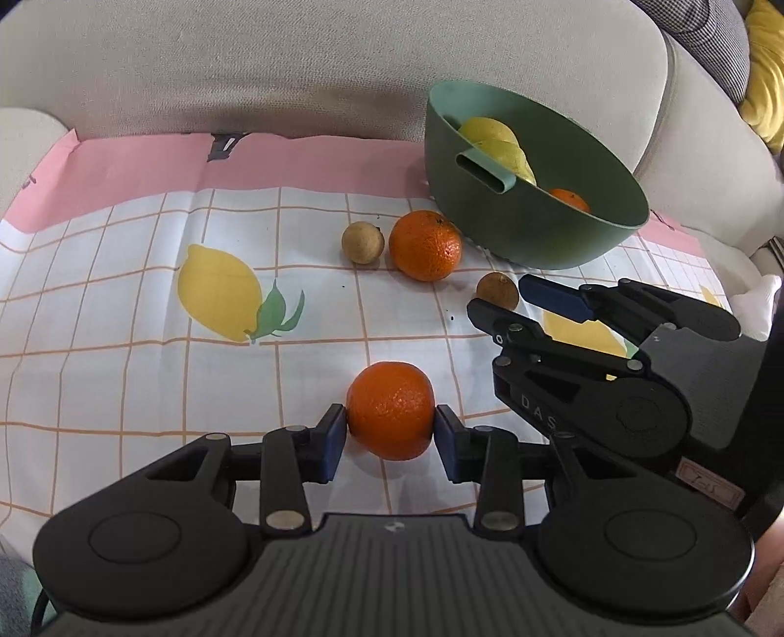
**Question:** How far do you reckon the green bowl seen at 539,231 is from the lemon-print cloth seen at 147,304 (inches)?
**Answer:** ~9.2 in

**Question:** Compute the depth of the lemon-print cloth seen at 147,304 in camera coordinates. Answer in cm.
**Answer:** ~17.2 cm

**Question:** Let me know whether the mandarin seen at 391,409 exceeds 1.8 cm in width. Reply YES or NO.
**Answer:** YES

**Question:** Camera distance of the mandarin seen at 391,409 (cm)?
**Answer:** ~13.5 cm

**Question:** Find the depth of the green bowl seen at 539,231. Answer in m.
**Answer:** ~0.205 m

